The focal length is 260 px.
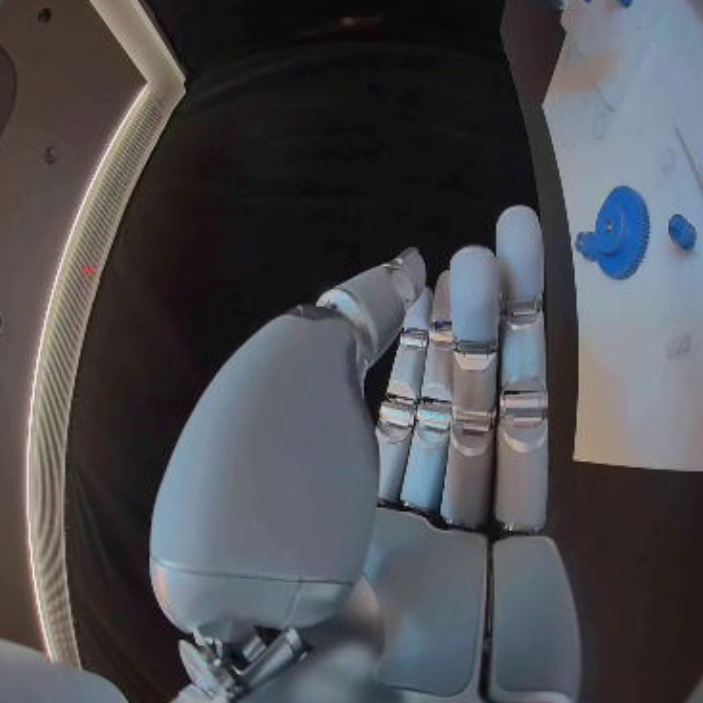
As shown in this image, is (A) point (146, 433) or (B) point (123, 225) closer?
(A) point (146, 433)

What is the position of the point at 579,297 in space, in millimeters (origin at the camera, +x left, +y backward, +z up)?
(-234, -205, 45)

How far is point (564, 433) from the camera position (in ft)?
0.691

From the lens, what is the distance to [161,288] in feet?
2.752

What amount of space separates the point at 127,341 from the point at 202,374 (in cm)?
47.6

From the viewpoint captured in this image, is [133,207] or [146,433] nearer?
[146,433]

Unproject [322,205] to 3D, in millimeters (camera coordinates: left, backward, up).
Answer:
(87, -742, 354)

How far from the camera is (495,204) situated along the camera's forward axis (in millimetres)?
644

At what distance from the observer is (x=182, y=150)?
957 mm

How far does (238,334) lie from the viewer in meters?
0.738

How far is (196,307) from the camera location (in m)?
0.788

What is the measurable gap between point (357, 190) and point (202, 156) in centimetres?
76.0

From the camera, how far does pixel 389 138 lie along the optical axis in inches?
28.93

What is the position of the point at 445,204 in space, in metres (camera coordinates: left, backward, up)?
(-0.268, -0.671, 0.337)

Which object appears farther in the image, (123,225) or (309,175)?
(123,225)

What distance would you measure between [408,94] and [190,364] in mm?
1068

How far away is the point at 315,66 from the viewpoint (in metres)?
0.858

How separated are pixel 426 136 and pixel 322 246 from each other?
0.450m

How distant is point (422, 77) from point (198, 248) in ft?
3.210

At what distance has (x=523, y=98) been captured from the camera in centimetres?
30.7

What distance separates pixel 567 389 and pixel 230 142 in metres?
1.224
